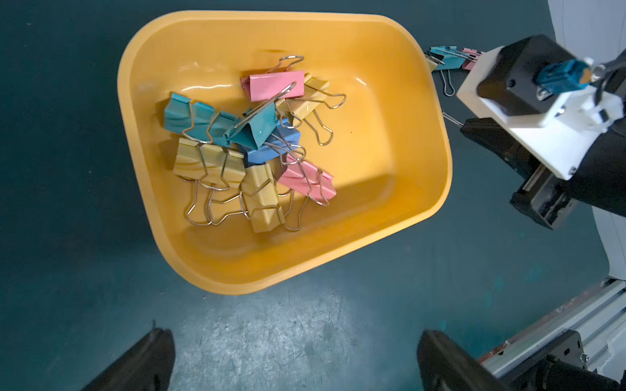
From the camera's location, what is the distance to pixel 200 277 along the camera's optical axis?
0.141 meters

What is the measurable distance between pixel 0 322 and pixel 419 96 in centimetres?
34.2

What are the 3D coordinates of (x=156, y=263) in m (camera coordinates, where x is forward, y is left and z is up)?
(0.186, 0.116, -0.048)

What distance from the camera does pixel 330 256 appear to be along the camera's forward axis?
6.84 inches

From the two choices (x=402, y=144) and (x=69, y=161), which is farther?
(x=402, y=144)

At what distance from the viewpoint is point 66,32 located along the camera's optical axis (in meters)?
0.175

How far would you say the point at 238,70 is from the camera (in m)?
0.209

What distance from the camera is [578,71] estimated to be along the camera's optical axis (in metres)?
0.130

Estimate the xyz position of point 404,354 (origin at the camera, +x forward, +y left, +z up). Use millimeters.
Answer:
(274, -94, -154)

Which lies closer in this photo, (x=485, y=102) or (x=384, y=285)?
(x=485, y=102)

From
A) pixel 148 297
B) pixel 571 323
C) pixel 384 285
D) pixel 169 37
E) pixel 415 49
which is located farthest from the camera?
pixel 571 323

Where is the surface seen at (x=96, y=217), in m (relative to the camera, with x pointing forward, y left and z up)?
(0.172, 0.151, -0.014)

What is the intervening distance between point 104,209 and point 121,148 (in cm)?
4.3

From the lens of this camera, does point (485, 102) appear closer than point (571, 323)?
Yes

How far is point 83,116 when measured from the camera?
17.5 cm

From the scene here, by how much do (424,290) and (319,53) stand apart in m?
0.252

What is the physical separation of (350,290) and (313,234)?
0.068m

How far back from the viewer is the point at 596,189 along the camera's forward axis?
0.583 feet

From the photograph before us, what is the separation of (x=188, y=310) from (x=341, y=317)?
0.136m

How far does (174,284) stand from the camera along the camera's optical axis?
18.9cm

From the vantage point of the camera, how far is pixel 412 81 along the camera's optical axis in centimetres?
24.7

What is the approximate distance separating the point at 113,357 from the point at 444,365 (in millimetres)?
205

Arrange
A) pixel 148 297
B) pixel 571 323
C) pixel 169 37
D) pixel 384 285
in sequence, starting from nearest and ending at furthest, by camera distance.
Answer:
pixel 169 37 → pixel 148 297 → pixel 384 285 → pixel 571 323
